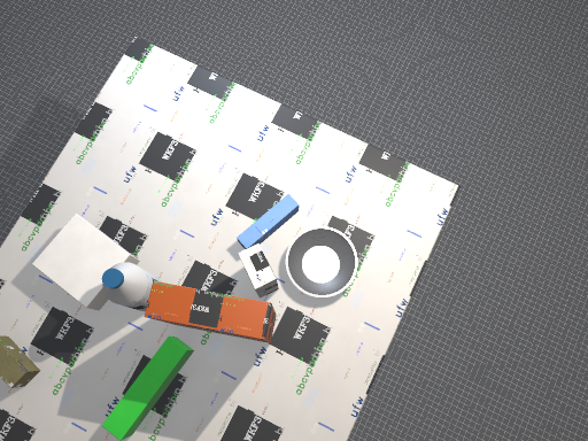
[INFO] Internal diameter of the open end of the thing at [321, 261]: 4.9 in
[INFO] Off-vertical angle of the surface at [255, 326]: 90 deg
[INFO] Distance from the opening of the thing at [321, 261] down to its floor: 1.3 in
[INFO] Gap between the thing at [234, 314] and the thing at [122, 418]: 0.8 in
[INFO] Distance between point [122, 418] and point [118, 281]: 9.7 in
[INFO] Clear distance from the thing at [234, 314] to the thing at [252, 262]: 0.9 in
